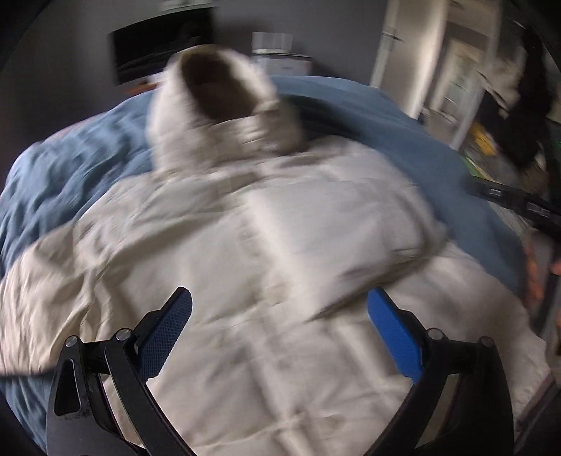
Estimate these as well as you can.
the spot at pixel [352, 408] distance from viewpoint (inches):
4.6
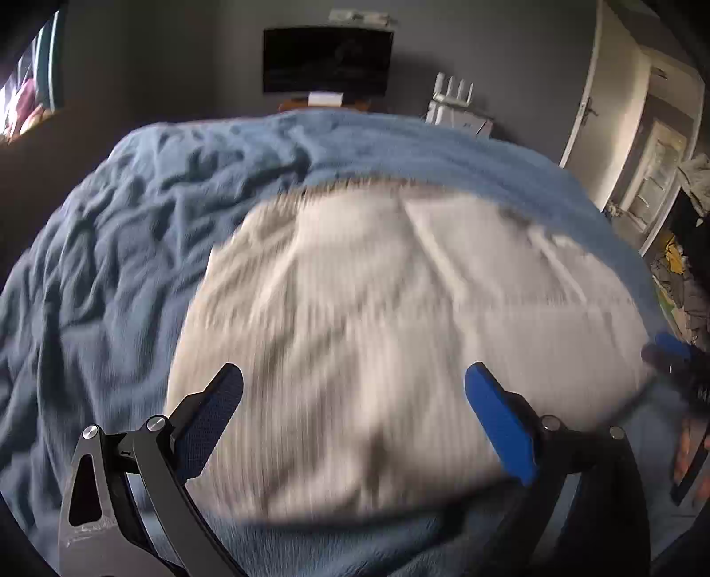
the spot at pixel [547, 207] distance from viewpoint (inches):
18.9
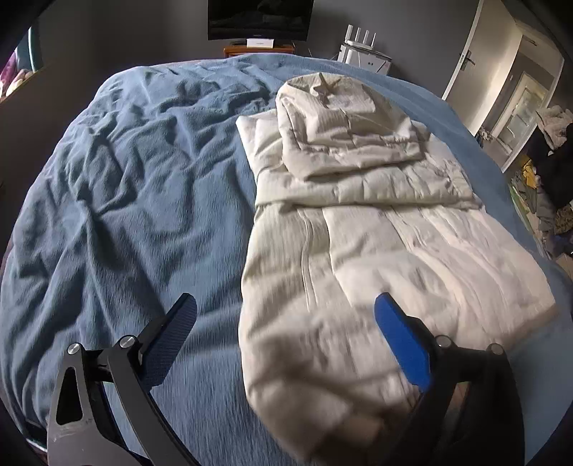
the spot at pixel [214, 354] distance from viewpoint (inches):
7.5
